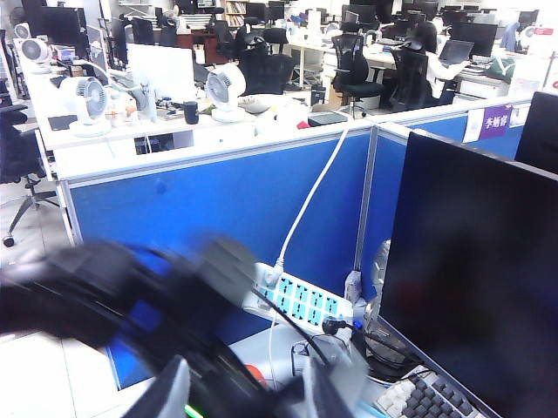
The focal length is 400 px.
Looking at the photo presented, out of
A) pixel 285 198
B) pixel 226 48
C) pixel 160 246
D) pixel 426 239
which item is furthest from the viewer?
pixel 226 48

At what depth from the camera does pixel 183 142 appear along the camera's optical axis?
2.251 meters

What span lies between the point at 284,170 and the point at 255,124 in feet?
5.224

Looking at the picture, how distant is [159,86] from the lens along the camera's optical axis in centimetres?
242.4

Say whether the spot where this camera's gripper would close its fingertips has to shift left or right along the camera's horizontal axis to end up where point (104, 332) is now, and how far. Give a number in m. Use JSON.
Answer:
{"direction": "left", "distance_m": 0.103}

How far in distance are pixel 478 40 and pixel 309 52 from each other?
1.735 m

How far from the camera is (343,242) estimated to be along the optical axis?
0.931 m

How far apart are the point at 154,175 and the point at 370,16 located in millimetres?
4547

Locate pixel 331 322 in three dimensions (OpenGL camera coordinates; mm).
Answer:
(101, -243, -837)

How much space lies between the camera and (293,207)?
2.628 feet

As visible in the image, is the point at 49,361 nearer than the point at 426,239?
No

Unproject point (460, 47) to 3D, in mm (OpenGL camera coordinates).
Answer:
(1689, 1534, -3810)

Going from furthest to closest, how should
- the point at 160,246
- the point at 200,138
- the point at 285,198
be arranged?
the point at 200,138 → the point at 285,198 → the point at 160,246

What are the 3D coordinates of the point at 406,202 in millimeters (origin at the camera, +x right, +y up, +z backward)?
(184, 8, -595)

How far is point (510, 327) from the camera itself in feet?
1.665

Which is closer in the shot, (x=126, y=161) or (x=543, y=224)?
(x=543, y=224)

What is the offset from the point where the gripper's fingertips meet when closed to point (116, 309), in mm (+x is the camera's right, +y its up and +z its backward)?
(-95, -26, -151)

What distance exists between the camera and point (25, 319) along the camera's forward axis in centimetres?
25.3

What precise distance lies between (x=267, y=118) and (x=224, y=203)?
1674 mm

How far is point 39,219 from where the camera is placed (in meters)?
2.683

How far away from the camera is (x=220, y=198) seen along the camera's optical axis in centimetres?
70.2

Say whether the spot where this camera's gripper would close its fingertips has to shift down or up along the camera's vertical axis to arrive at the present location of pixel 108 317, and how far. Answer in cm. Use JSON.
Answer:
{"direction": "down", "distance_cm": 3.1}

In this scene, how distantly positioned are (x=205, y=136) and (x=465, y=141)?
1585mm

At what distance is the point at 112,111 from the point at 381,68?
9.594ft

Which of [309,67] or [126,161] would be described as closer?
[126,161]

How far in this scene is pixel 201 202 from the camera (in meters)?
0.686

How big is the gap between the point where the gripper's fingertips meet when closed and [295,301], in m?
0.732
